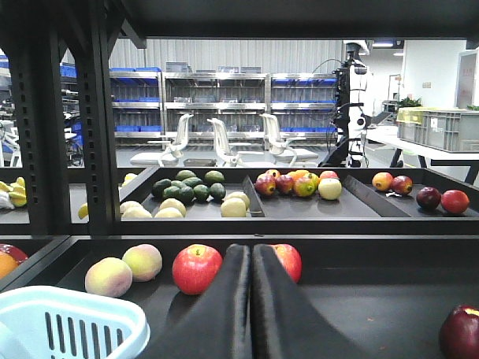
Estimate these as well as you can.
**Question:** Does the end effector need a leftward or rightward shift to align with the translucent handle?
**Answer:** Left.

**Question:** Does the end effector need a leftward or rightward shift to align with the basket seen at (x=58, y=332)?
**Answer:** Left.

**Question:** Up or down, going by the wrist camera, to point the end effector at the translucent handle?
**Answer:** Down.

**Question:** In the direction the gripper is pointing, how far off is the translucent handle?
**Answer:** 22.4 cm.

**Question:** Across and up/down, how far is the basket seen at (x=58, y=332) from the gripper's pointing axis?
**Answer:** Left: 19.9 cm and down: 23.2 cm.

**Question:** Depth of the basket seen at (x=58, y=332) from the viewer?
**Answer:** 41.6 cm.

